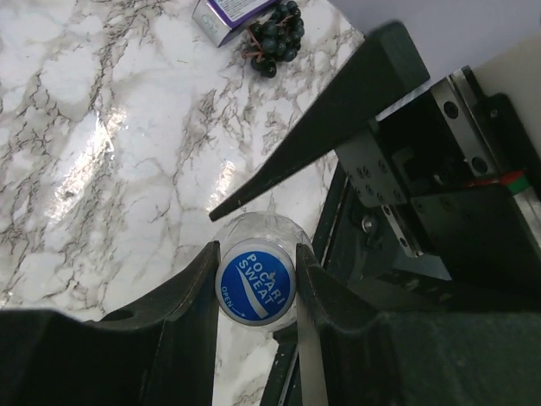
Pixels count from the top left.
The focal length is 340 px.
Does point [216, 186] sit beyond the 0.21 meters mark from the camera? yes
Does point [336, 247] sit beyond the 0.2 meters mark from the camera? yes
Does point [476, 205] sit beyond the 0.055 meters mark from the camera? yes
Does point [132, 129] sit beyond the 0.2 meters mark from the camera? yes
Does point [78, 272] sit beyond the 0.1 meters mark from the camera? yes
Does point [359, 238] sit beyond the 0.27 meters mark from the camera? yes
